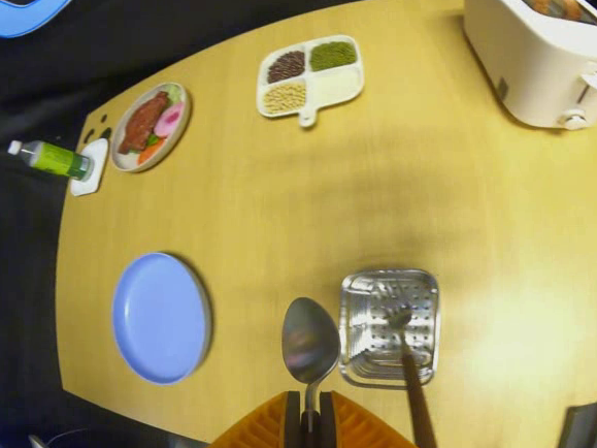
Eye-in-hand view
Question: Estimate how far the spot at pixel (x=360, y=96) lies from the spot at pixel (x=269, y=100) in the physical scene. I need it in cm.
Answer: 13.5

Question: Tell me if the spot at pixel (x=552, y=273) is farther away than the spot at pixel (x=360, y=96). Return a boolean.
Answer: false

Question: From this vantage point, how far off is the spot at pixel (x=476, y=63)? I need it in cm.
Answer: 35.3

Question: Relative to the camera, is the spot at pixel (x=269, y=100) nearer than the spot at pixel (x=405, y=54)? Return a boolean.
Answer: false

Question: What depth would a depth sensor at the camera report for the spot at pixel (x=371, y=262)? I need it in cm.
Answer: 34.7

